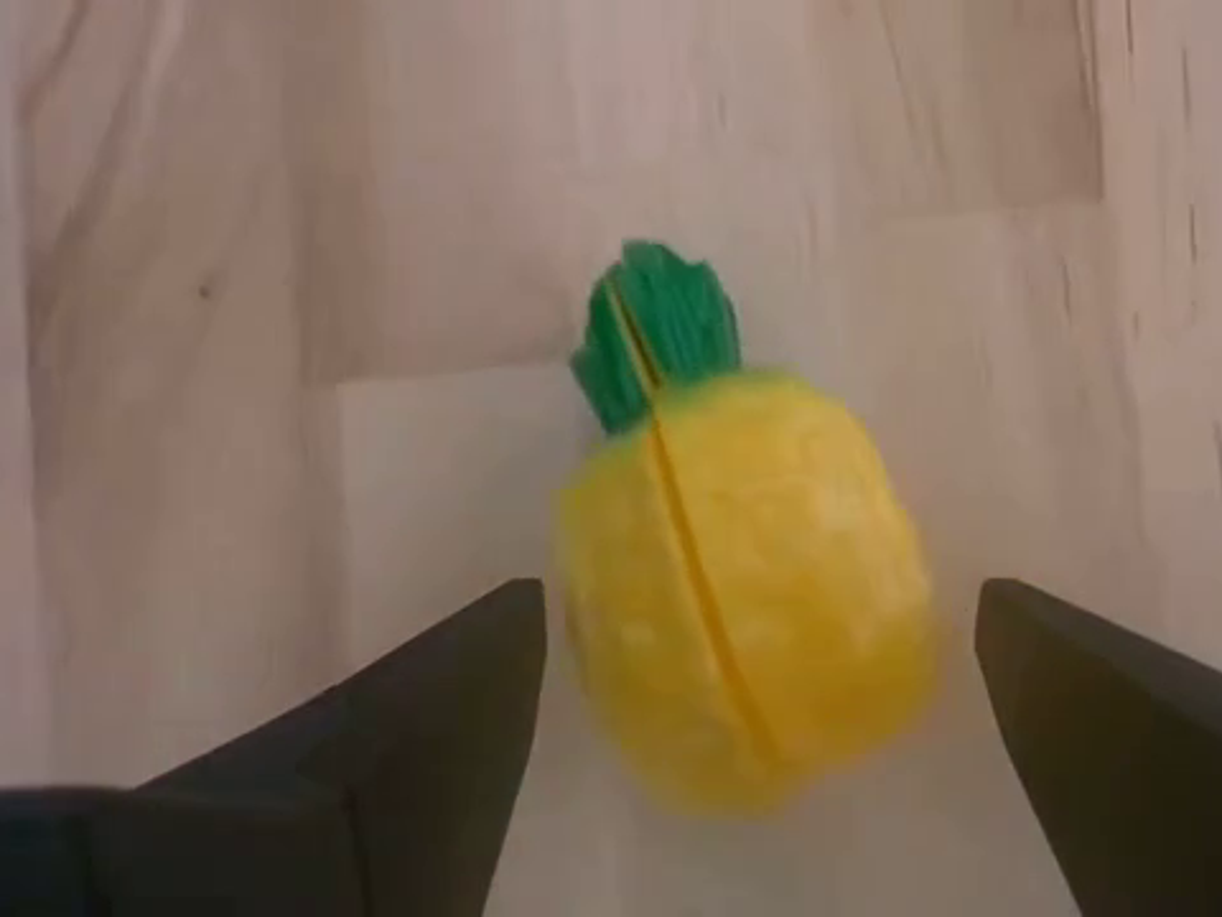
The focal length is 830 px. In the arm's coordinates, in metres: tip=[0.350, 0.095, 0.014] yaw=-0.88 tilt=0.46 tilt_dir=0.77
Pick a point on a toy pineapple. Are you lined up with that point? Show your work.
Toy pineapple: at (744, 587)
Where the gripper would land: (775, 603)
Gap right in the picture ~ -0.004 m
Gap up in the picture ~ 0.003 m
Picture right, in the arm's axes = (cos(yaw), sin(yaw)) = (cos(-0.88), sin(-0.88)) = (0.637, -0.771)
Picture up, in the arm's axes = (-sin(yaw), cos(yaw)) = (0.771, 0.637)
Move = gap right * picture right + gap up * picture up = -0.004 * (0.637, -0.771) + 0.003 * (0.771, 0.637) = (0.000, 0.005) m
New position = tip + move = (0.350, 0.095) + (0.000, 0.005) = (0.350, 0.100) m
Length of the move = sqrt(0.000**2 + 0.005**2) = 0.005 m
Lined up (within 0.02 m)? 0.005 < 0.02, so yes
